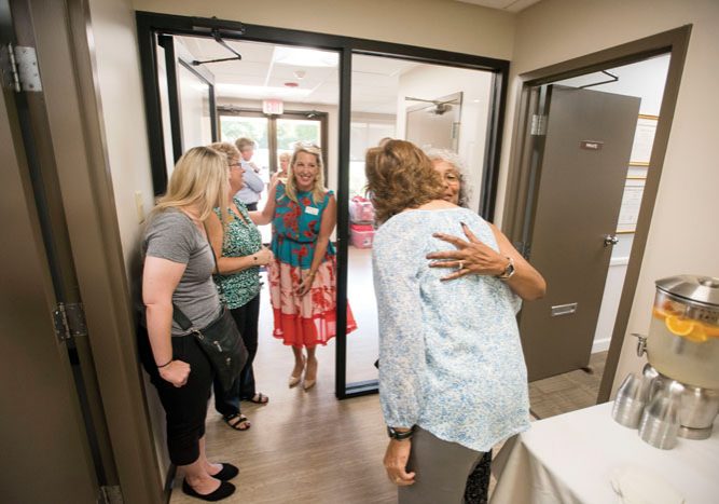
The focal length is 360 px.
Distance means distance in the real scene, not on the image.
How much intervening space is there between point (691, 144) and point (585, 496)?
1270 mm

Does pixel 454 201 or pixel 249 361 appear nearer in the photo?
pixel 454 201

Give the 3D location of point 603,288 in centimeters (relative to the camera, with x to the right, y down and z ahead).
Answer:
(183, 28, 272)

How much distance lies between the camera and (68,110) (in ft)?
3.45

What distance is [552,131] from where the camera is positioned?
2.20 m

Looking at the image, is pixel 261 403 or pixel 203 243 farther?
pixel 261 403

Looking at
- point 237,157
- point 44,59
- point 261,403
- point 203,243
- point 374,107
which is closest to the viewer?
point 44,59

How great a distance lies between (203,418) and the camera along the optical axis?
1.47 meters

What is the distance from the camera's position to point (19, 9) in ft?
3.22

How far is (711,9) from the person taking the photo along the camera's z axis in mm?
1244

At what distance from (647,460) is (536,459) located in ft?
0.95

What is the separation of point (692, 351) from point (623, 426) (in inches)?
11.5

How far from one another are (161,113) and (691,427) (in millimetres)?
2306

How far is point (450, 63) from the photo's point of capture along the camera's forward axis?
2037 mm

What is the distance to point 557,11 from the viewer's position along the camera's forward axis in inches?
72.3

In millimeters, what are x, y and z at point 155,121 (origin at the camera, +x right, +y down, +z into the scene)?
(-945, -605, 1677)

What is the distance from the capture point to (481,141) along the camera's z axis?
7.91 feet

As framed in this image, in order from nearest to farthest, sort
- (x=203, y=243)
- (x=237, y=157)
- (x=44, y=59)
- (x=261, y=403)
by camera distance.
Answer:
(x=44, y=59) < (x=203, y=243) < (x=237, y=157) < (x=261, y=403)

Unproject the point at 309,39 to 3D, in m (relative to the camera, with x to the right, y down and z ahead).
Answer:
(-0.24, -1.05, 1.78)

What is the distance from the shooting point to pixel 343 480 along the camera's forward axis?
1746mm

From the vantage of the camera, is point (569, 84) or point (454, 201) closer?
point (454, 201)

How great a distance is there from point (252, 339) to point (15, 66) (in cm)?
152

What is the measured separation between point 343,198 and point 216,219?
696 mm
